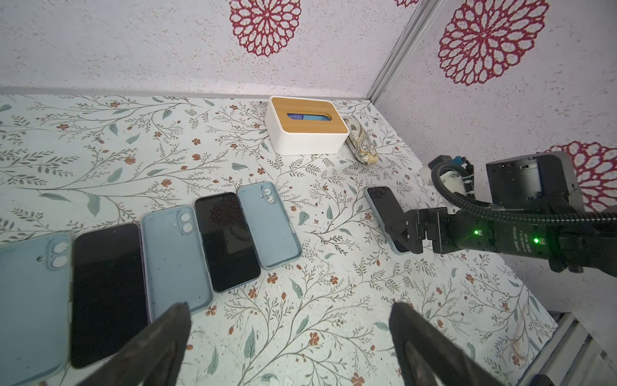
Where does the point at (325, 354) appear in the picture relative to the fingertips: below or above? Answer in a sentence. In the picture, the point at (325, 354) is below the fingertips.
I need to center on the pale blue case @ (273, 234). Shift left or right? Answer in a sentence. Measured against the claw, the pale blue case @ (273, 234) lies left.
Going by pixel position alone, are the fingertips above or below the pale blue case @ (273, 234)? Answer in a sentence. In the picture, the fingertips are below the pale blue case @ (273, 234).
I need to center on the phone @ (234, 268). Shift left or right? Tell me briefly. Measured against the claw, the phone @ (234, 268) lies left.
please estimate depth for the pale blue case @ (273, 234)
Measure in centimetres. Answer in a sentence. From the lens, the pale blue case @ (273, 234) is about 37.0 cm away.
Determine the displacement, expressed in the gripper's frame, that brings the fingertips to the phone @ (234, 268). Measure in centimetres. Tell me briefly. You'd move 8.6 cm left, 15.1 cm down and 17.3 cm forward.
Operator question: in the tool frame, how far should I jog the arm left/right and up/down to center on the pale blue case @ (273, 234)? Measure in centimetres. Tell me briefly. Move the gripper 3.5 cm left and 14.0 cm down.
